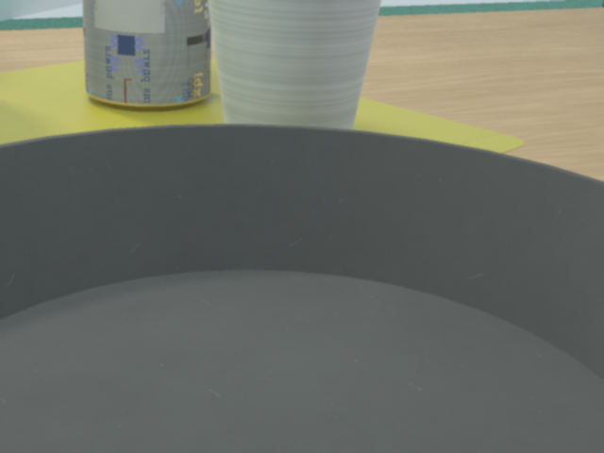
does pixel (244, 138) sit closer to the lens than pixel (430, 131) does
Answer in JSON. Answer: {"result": true}
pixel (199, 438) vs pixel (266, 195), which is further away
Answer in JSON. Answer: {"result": "pixel (266, 195)"}
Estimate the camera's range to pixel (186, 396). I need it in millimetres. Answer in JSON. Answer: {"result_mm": 247}
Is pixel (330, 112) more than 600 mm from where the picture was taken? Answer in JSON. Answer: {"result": false}
